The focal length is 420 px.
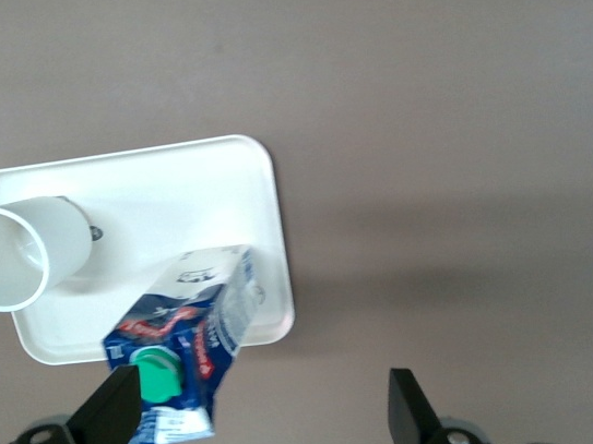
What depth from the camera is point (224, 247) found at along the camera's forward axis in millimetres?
434

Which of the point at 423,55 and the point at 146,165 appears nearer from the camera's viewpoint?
the point at 423,55

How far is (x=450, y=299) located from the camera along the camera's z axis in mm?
441

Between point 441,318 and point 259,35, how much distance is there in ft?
1.11

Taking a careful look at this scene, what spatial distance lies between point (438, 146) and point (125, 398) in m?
0.36

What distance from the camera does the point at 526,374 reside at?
456mm

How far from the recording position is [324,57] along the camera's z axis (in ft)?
1.30

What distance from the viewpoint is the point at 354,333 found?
17.92 inches

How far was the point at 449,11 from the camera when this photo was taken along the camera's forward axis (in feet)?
1.25

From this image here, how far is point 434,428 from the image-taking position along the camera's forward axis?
0.11m

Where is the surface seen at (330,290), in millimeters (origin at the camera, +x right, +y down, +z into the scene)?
(36, 73, 446)

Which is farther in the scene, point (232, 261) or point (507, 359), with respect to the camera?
point (507, 359)

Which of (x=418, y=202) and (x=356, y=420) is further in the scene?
(x=356, y=420)

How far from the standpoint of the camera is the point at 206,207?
43.2cm

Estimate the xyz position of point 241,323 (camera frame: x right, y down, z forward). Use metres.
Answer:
(-0.048, 0.090, 0.373)

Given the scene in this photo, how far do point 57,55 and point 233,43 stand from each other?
17.2 centimetres

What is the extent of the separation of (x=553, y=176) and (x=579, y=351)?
195 mm

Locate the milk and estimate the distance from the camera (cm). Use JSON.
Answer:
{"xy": [179, 356], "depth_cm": 25.7}
